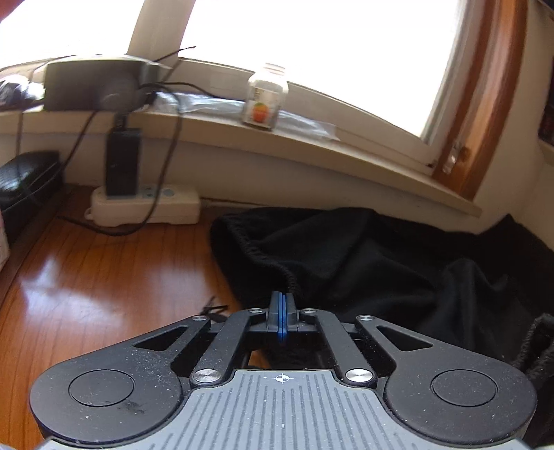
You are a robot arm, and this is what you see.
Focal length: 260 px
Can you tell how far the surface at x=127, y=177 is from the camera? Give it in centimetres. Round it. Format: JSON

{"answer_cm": 23}

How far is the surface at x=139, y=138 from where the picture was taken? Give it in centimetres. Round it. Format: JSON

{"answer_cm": 22}

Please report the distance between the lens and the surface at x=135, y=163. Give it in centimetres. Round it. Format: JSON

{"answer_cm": 23}

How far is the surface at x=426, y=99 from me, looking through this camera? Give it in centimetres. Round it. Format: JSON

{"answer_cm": 50}

